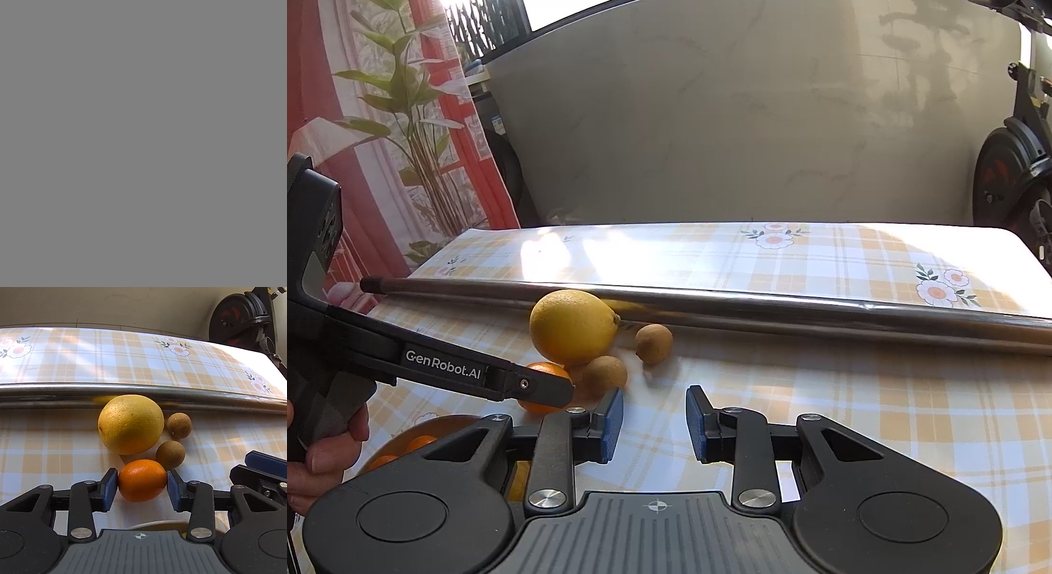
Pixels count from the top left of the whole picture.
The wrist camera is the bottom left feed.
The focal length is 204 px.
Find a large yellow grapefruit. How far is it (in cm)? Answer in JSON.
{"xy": [130, 423], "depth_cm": 16.3}
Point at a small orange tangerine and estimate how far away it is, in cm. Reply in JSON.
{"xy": [142, 480], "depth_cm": 13.2}
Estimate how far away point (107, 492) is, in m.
0.105
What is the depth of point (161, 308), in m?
1.208
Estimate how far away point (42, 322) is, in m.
1.104
